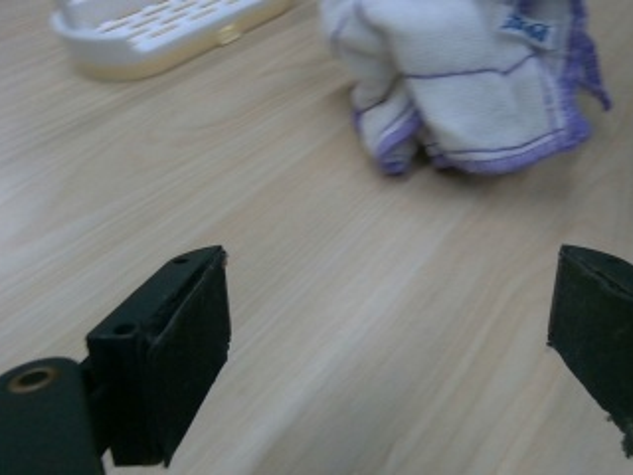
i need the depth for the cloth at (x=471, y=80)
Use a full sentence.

The cloth at (x=471, y=80) has a depth from the camera of 6.9 inches.

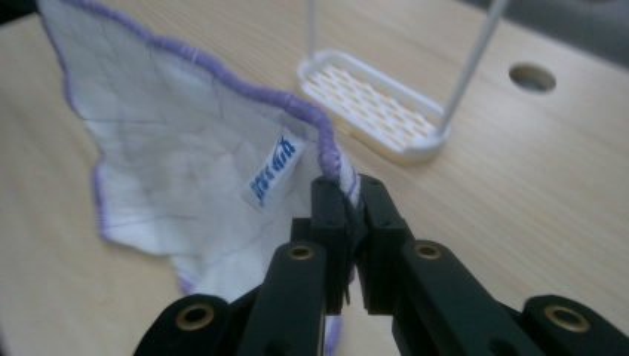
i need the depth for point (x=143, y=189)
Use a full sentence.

Point (x=143, y=189) has a depth from the camera of 9.7 inches.

